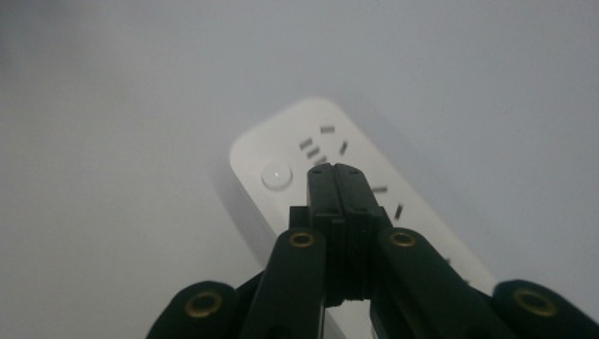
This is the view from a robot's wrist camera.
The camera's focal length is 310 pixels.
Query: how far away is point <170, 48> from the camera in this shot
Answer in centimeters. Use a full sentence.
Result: Seen from the camera, point <170, 48> lies at a depth of 21.2 cm.
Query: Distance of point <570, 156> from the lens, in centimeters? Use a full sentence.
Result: The z-distance from the camera to point <570, 156> is 18.4 cm.
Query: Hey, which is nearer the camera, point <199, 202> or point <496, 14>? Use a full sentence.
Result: In the depth comparison of point <199, 202> and point <496, 14>, the closer one is point <199, 202>.
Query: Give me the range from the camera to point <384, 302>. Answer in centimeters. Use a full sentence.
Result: The z-distance from the camera to point <384, 302> is 6.5 cm.
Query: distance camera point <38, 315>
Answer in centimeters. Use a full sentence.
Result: The depth at point <38, 315> is 14.3 cm.
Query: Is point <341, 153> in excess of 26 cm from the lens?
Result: No.
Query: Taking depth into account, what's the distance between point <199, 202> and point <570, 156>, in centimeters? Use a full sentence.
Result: A straight line from point <199, 202> to point <570, 156> would be 22.0 cm long.
